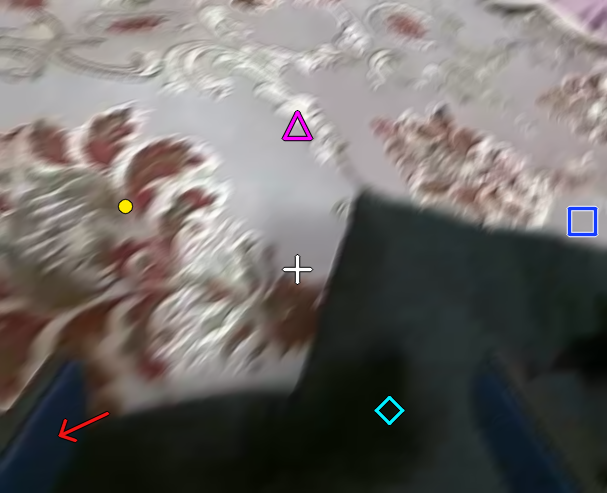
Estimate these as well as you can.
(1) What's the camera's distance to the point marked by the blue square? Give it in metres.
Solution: 0.346
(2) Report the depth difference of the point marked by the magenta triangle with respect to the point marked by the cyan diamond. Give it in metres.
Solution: 0.157
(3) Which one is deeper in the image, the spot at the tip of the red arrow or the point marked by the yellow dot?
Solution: point marked by the yellow dot
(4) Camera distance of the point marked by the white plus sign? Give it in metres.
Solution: 0.243
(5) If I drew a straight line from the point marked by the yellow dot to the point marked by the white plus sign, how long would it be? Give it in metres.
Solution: 0.083
